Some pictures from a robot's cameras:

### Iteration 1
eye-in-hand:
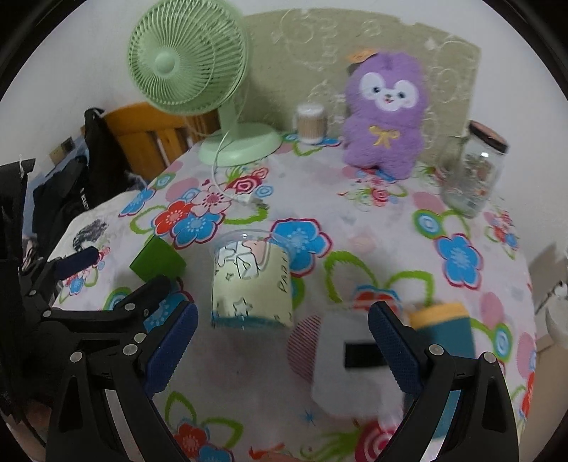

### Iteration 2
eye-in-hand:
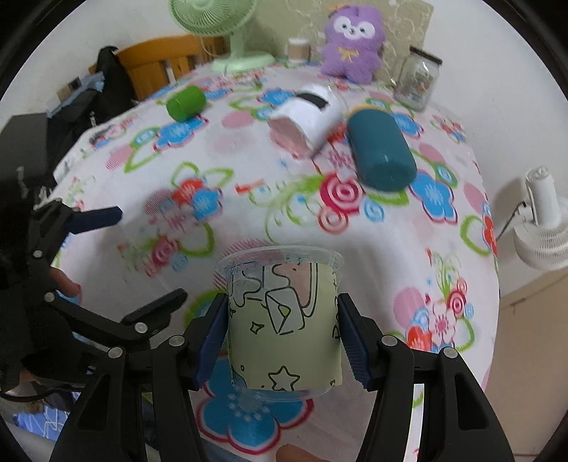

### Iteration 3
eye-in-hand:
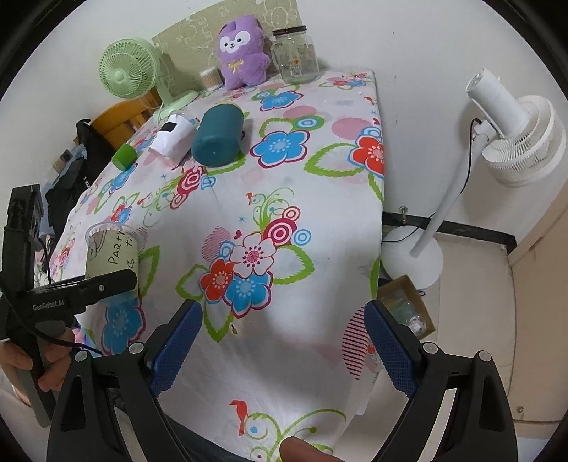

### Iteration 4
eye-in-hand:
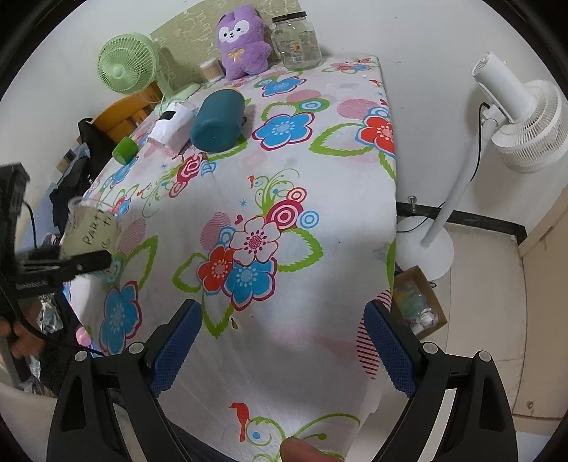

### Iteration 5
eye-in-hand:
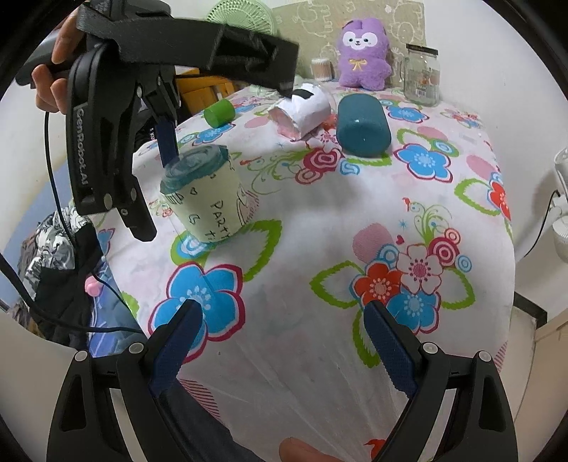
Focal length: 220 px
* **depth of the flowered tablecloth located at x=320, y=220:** 0.19 meters
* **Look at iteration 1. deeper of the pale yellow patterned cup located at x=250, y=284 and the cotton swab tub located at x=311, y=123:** The cotton swab tub
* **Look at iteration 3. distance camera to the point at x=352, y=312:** 0.15 meters
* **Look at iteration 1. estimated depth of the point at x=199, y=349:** 0.18 meters
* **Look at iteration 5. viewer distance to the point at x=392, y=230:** 0.17 meters
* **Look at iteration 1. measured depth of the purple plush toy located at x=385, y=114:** 0.26 meters
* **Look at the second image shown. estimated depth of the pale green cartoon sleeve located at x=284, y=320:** 0.09 meters
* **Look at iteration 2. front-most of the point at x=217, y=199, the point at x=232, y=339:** The point at x=232, y=339
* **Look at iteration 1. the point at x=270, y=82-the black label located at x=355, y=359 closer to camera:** The black label located at x=355, y=359
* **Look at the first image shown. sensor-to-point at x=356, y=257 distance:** 0.23 meters
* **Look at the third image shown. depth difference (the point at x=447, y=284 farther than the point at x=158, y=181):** 0.43 meters
